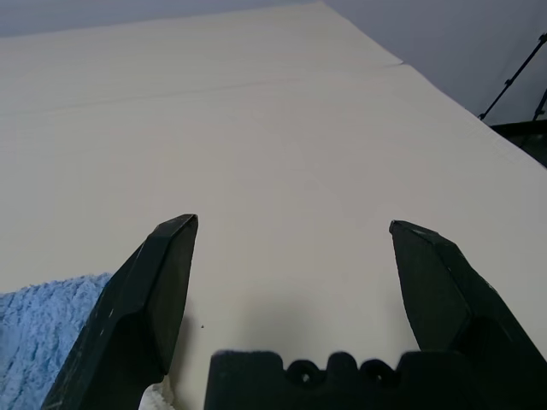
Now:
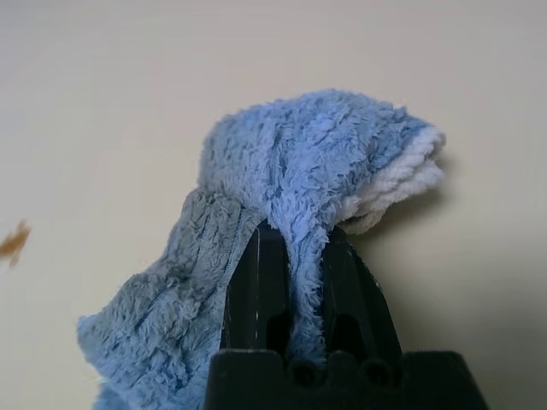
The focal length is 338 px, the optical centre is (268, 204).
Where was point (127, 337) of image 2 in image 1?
out of view
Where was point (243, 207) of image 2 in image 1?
out of view
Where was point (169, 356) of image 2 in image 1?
out of view
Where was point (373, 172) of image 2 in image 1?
out of view
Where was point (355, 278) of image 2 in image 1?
on the gripper
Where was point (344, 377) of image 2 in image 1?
on the gripper
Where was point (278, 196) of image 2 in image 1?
out of view
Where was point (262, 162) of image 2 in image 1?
out of view
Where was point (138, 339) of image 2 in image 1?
out of view
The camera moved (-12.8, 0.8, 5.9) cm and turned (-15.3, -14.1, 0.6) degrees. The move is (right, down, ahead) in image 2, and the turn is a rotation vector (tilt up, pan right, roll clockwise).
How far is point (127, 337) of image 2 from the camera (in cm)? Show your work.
Match in image 1: out of view, so can't triangulate
Estimated depth ≈ 10.1 cm
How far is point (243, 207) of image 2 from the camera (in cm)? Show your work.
Match in image 1: out of view, so can't triangulate
Estimated depth ≈ 12.2 cm
